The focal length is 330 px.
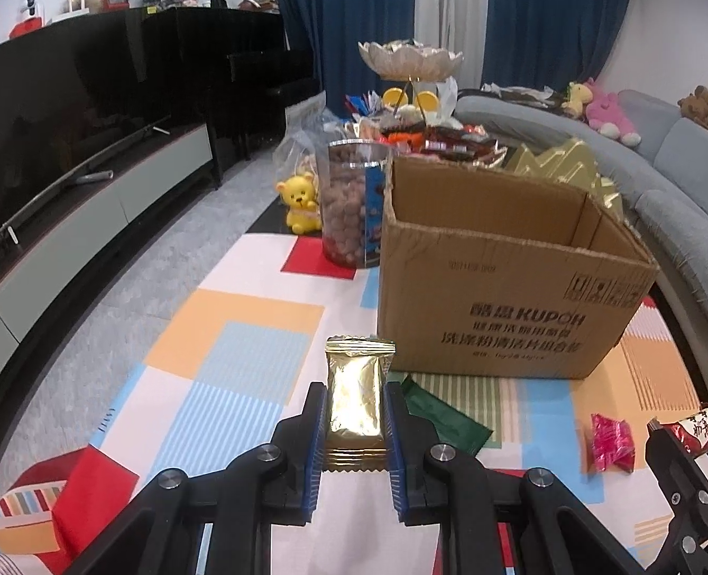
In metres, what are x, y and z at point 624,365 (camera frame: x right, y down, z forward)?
(0.326, 0.087, 0.283)

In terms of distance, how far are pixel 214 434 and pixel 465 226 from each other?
1.070 ft

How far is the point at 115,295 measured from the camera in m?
1.007

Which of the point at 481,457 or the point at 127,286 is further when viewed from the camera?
the point at 127,286

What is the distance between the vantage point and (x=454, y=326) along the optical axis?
0.793ft

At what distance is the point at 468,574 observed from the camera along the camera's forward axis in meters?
0.036

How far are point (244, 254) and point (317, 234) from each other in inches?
4.38

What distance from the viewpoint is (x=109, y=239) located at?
0.967m

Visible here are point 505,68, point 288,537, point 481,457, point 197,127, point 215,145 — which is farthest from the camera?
point 505,68

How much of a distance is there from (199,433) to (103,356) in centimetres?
85.9

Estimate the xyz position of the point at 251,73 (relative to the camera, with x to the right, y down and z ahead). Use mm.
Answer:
(-549, -1177, 1431)

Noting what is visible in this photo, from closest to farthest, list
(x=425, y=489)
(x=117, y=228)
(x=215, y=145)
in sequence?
(x=425, y=489), (x=117, y=228), (x=215, y=145)

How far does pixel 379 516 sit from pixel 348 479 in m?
0.039

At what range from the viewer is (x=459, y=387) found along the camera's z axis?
0.922 ft

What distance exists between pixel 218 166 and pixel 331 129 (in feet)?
4.164

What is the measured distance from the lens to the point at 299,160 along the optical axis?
49.1cm

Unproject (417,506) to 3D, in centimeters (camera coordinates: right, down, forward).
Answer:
(1.4, 4.7, 5.7)

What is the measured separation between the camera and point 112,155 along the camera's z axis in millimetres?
1126

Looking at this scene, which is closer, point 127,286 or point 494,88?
point 127,286

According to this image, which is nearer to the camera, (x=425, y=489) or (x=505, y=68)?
(x=425, y=489)

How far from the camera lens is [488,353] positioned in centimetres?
25.8

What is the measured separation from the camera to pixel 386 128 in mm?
566

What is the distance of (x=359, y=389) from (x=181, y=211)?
5.535 feet
